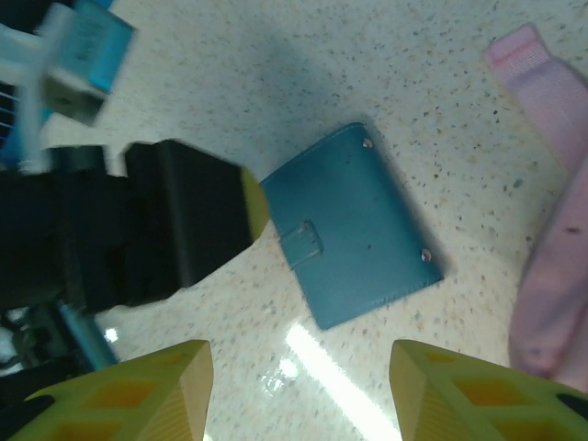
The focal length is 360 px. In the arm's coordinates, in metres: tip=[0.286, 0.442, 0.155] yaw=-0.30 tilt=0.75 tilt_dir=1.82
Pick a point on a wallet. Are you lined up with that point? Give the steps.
Wallet: pixel (353, 234)
Going straight down, the gripper lands at: (397, 316)
Gap right in the picture ≈ -0.019 m
Gap up in the picture ≈ 0.047 m
Picture right, in the arm's axes = (cos(yaw), sin(yaw)) = (cos(-0.30), sin(-0.30)) = (0.955, -0.296)
Picture up, in the arm's axes = (-sin(yaw), cos(yaw)) = (0.296, 0.955)
Move = gap right · picture right + gap up · picture up = -0.019 · (0.955, -0.296) + 0.047 · (0.296, 0.955) = (-0.004, 0.051) m
Target = tip + move = (0.286, 0.442) + (-0.004, 0.051) = (0.282, 0.493) m
Length of the move = √((-0.004)² + 0.051²) = 0.051 m
Lined up (within 0.02 m)? 0.051 ≥ 0.02, so no
